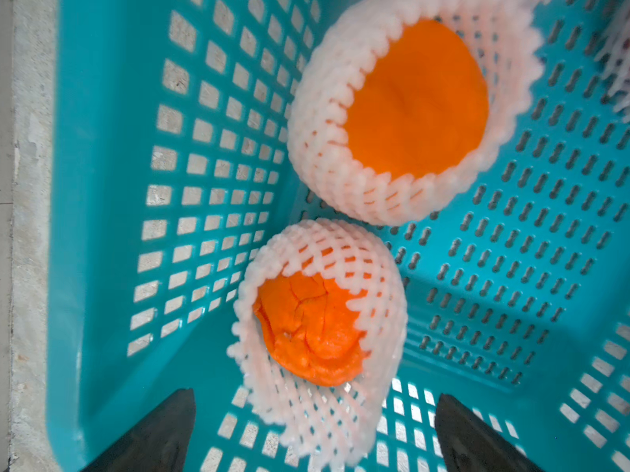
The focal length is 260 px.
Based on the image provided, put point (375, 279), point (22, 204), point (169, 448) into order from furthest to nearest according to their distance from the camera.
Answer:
point (22, 204) > point (375, 279) > point (169, 448)

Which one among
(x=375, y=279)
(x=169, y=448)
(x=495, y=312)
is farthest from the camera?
(x=495, y=312)

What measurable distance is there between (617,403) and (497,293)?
7.0cm

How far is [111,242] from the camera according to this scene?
0.075m

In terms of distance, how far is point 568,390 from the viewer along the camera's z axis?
148 mm

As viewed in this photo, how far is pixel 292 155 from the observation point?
10.3 centimetres

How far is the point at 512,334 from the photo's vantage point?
0.521 ft

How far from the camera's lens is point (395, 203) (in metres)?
0.086

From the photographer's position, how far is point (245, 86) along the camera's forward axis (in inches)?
4.04

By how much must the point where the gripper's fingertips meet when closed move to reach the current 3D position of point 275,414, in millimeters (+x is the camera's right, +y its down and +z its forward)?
(-17, 16, 15)

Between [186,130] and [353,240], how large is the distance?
0.071m

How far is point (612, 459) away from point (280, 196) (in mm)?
211

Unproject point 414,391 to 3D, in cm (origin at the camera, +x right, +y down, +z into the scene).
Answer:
(6.0, 8.7, 15.3)

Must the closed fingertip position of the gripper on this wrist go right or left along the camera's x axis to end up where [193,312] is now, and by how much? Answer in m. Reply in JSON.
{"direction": "left", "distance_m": 0.057}

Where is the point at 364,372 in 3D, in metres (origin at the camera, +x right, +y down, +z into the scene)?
(0.021, 0.054, 0.108)

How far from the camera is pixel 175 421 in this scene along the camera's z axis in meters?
0.077

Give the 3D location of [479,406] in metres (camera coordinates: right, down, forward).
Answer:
(0.102, 0.100, 0.158)

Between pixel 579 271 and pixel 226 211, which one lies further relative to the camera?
pixel 579 271

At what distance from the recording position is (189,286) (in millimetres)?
111

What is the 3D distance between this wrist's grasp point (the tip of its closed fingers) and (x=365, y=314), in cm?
3.3

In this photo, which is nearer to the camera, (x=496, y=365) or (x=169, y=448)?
(x=169, y=448)

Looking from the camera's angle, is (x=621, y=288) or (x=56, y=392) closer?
(x=56, y=392)

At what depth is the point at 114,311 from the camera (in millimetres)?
82

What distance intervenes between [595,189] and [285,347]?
17.5 centimetres

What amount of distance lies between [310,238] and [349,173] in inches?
1.44

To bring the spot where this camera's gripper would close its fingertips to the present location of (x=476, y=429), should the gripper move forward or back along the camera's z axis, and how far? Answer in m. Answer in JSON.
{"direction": "back", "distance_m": 0.023}

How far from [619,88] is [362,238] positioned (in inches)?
5.17
